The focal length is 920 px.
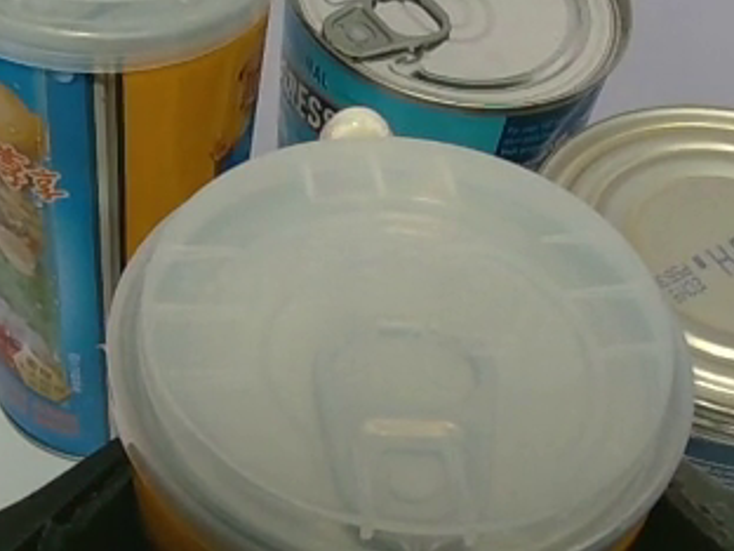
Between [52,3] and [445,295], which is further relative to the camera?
[52,3]

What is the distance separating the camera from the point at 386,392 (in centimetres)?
9.5

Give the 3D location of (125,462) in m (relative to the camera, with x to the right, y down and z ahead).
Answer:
(-0.032, 0.025, 0.121)

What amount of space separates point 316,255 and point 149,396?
26mm

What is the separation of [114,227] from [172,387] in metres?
0.093

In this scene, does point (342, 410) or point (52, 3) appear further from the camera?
point (52, 3)

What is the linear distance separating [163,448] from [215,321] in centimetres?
1.6

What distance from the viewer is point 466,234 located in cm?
11.3

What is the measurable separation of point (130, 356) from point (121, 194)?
0.271 ft

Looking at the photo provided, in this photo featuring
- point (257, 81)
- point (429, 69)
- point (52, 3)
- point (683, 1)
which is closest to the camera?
point (52, 3)

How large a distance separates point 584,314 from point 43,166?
10.7cm

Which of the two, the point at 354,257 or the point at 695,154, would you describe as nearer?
the point at 354,257

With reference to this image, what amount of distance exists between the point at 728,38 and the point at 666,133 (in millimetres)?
249

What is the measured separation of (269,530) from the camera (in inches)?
3.34

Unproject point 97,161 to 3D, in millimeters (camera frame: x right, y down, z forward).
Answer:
(-48, -20, 167)

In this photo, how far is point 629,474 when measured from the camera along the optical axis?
9.1 cm

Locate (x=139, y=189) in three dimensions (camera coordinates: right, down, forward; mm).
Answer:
(-42, -16, 174)

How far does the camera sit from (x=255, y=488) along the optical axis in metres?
0.087

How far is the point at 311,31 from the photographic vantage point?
21.3 centimetres

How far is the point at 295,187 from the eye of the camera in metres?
0.116

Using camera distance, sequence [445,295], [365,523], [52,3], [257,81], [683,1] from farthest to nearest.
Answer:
[683,1]
[257,81]
[52,3]
[445,295]
[365,523]

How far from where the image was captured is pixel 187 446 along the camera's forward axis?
0.294 ft

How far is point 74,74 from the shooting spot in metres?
0.152
